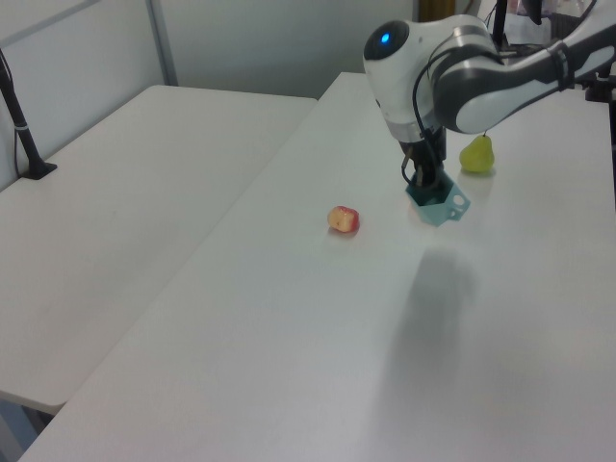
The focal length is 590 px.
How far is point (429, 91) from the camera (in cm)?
86.4
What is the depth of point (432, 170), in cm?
101.0
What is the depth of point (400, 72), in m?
0.80
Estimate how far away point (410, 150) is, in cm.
95.2
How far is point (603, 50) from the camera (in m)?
0.73
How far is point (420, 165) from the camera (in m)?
0.98
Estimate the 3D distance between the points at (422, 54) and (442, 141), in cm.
18.6
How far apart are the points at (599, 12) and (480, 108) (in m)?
0.18
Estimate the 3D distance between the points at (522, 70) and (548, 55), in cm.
3.6
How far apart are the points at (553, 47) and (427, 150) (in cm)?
25.9
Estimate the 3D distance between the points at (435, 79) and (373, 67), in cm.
8.5
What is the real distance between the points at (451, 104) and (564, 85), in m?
0.15
